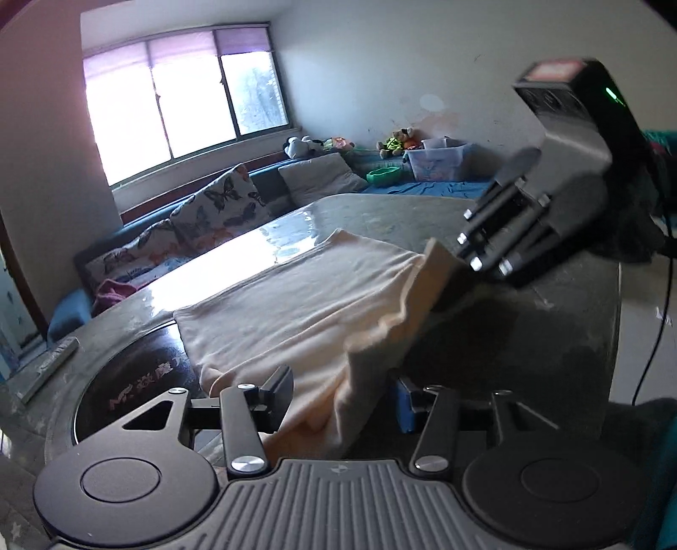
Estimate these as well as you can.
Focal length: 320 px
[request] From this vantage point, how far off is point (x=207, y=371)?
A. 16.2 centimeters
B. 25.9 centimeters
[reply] B
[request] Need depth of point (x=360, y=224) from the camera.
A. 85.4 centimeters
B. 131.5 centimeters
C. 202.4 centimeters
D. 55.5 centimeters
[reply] D
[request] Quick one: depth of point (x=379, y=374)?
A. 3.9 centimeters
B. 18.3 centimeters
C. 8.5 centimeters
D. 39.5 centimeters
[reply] B
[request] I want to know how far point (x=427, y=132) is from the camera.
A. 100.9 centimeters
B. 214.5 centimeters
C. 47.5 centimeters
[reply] B
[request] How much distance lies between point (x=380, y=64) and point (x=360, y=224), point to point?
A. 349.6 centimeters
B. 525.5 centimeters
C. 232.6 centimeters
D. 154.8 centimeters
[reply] C
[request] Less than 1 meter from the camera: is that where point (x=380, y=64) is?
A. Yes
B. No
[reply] B
